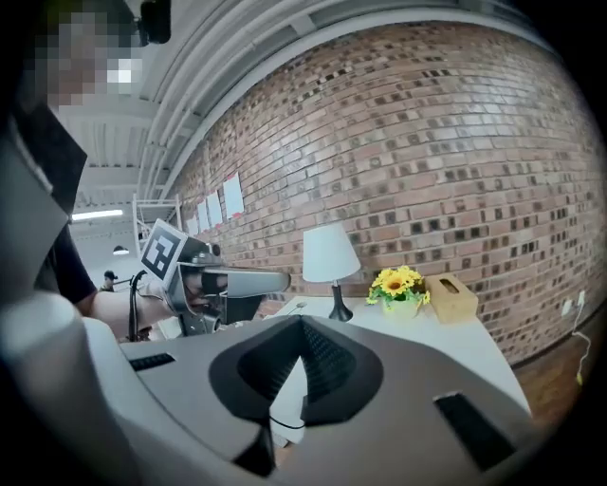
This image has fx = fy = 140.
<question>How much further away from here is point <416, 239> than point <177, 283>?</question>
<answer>Around 0.364 m, I think.</answer>
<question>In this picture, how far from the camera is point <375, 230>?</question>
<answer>0.565 m from the camera.</answer>
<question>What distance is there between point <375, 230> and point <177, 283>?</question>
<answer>Straight line: 0.632 m.</answer>
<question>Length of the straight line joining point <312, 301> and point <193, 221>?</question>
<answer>Looks like 1.507 m.</answer>
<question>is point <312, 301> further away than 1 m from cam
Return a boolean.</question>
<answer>False</answer>
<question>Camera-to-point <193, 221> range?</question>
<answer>1.356 m or so.</answer>
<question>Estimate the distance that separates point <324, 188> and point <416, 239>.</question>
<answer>It's about 0.458 m.</answer>
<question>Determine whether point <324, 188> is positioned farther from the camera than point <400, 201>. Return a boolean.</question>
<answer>True</answer>
